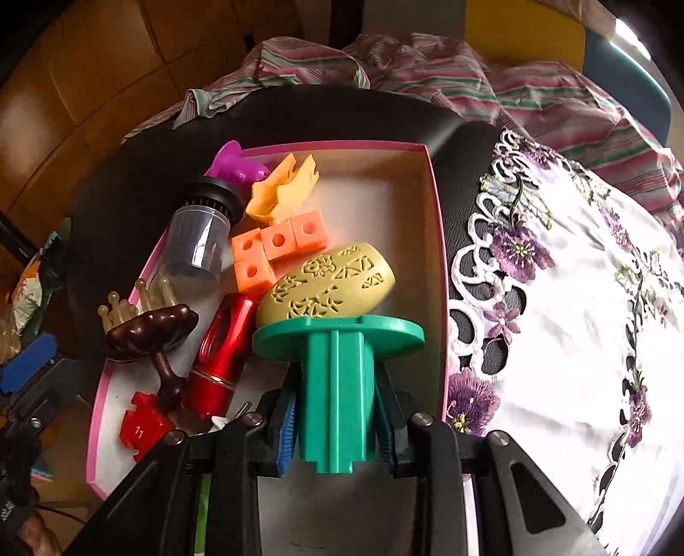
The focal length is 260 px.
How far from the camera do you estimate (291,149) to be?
194 mm

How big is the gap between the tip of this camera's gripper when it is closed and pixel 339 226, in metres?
0.098

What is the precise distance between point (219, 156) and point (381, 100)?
0.935ft

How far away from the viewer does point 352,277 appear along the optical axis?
12.4cm

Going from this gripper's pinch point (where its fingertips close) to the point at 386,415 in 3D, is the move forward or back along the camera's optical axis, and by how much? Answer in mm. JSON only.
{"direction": "back", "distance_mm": 49}

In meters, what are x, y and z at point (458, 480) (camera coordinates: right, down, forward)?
(0.031, 0.046, 0.050)

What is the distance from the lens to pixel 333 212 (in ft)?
0.602

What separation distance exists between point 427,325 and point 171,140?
20.66 inches

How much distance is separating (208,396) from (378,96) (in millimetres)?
444

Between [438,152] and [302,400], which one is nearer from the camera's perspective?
[302,400]

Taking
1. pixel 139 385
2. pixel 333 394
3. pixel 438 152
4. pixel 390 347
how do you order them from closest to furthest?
1. pixel 333 394
2. pixel 390 347
3. pixel 139 385
4. pixel 438 152

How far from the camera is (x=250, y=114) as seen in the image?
338 millimetres

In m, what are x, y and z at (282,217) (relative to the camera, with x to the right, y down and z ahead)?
(-0.038, -0.057, 0.177)

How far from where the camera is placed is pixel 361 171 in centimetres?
19.9

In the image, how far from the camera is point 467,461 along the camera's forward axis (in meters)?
0.062

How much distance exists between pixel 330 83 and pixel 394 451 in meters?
0.595

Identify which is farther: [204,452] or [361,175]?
[361,175]

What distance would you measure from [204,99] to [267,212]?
0.450 metres

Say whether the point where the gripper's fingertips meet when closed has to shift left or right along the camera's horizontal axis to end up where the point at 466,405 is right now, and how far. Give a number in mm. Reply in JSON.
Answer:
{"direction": "right", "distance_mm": 66}

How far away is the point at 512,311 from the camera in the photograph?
13.6 centimetres

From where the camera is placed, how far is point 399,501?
95 millimetres

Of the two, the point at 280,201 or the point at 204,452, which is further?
the point at 280,201

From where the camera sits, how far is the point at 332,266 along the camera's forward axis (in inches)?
5.02

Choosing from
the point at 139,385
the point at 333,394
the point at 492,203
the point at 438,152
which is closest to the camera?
the point at 333,394

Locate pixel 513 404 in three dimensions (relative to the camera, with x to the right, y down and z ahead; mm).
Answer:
(97, 58, 111)

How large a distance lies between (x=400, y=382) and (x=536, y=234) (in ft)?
0.544

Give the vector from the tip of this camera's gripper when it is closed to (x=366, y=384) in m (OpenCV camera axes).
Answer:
(0.010, -0.005, -0.038)
